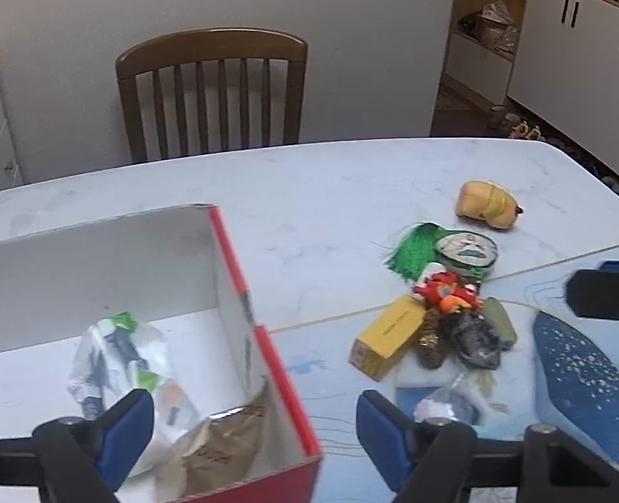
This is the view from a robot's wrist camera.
The point at [610, 116] and the point at [472, 405]: which one is nearer to the camera? the point at [472, 405]
Give me the range from the camera to the point at [465, 71]. 2746 mm
Which object lies further away from the lens, the point at [46, 375] or the point at [271, 359]? the point at [46, 375]
The point at [419, 228]: more than 300 mm from the lens or not? Reply YES or NO. YES
What distance is there between the point at [271, 359] and the point at [46, 375]? 191 mm
depth from camera for the point at [546, 111] 2224 mm
Not the pixel distance, the real one: how far is the point at [465, 71] from the point at [419, 228]? 2705 mm
